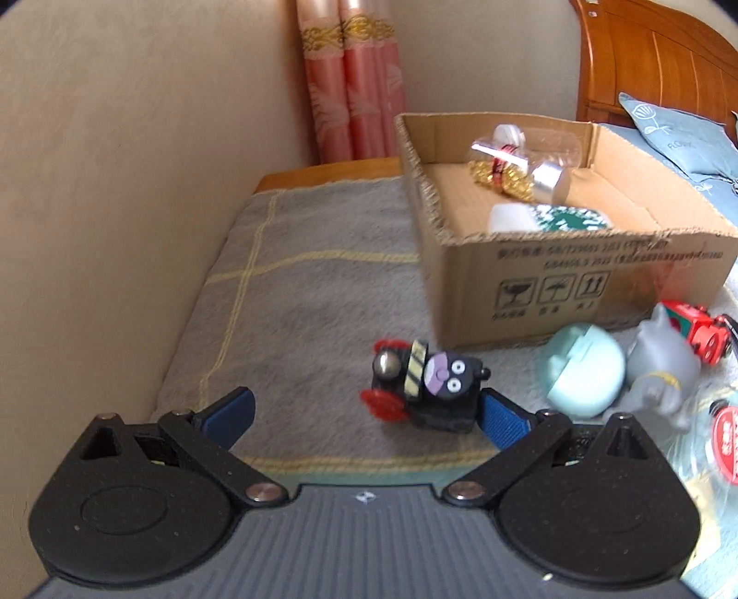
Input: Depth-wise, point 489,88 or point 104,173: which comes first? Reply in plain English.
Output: Point 104,173 sits closer.
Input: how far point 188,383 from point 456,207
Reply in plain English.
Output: Around 0.244 meters, point to point.
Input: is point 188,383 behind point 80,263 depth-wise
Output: yes
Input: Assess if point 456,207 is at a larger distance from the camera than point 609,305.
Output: yes
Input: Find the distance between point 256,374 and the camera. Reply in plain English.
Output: Point 256,374 sits about 0.194 meters away.
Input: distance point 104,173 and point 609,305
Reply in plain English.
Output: It comes to 0.309 meters.
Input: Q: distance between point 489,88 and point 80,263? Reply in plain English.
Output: Roughly 1.367 meters.
